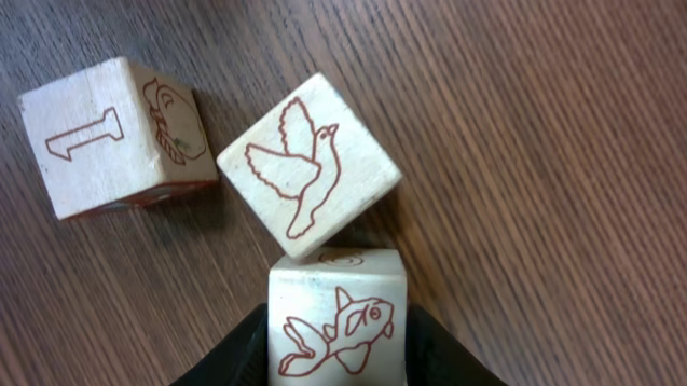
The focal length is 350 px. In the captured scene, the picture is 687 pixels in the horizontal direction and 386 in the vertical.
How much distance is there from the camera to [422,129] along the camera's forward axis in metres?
0.10

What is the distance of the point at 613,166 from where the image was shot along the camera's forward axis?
98 millimetres

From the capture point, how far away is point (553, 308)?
10.1 centimetres

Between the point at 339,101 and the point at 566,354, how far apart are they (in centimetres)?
9.7

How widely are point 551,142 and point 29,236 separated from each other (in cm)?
16.3

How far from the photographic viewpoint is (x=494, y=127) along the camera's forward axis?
10.0 cm

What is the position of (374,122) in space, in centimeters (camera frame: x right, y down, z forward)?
(0.9, -2.1, 10.2)

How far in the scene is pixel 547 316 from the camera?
0.10 meters

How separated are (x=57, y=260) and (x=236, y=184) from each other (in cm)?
8.2

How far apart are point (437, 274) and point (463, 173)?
3.0 centimetres

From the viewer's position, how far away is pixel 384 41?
0.10 m

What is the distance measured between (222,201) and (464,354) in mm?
77

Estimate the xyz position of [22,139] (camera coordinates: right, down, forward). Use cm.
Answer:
(-10.2, -1.7, 10.9)

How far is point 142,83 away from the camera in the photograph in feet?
0.26

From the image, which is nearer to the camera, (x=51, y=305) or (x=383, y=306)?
(x=383, y=306)

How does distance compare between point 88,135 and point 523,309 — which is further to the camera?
point 523,309

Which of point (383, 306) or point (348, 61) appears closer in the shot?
point (383, 306)

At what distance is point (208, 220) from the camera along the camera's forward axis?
0.349 ft

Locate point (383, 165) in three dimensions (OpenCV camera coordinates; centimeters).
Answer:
(0.8, -0.6, 7.2)

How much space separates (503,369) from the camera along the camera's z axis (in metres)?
0.10

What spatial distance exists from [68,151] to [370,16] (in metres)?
0.08
